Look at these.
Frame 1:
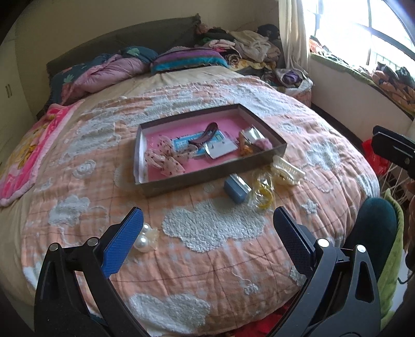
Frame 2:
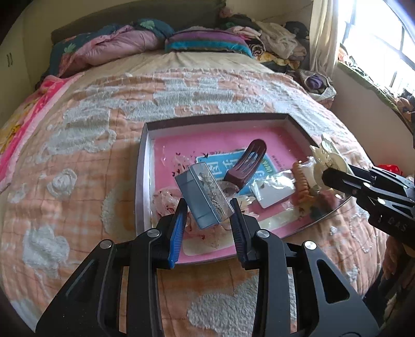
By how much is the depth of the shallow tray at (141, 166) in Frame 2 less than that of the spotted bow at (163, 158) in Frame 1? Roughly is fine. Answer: 10cm
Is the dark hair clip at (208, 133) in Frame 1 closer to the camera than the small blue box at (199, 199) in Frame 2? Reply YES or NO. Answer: NO
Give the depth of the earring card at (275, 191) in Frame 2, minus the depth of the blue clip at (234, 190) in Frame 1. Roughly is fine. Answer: -4cm
